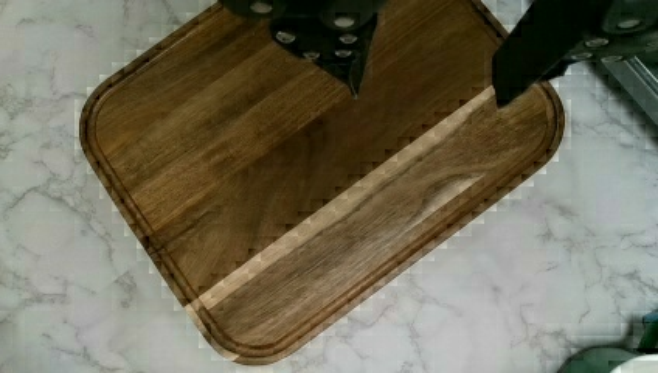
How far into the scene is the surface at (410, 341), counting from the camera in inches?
The surface at (410, 341) is at a depth of 17.0 inches.
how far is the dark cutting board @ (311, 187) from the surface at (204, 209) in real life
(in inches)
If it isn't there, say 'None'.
The surface at (204, 209) and the dark cutting board @ (311, 187) sit about 4.0 inches from each other.
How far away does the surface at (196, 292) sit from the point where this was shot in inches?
From the lens, the surface at (196, 292) is about 17.0 inches away.
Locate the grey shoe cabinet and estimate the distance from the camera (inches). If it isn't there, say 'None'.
None
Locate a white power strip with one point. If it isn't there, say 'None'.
None
